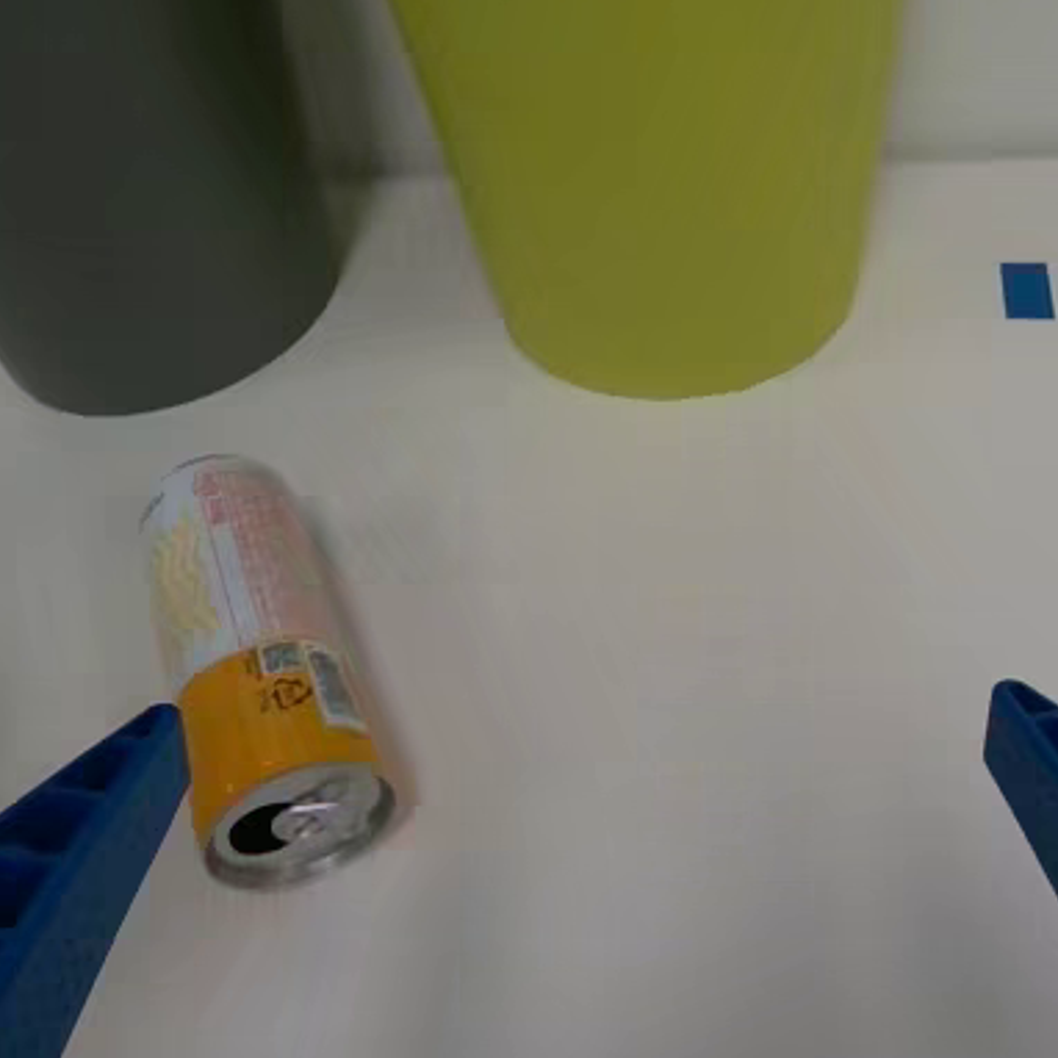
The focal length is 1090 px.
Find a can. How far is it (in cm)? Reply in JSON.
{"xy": [281, 749], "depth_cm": 27.5}
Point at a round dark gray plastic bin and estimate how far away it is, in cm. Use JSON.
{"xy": [120, 164], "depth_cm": 38.7}
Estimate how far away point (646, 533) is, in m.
0.380
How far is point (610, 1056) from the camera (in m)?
0.261
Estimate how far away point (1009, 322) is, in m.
0.436
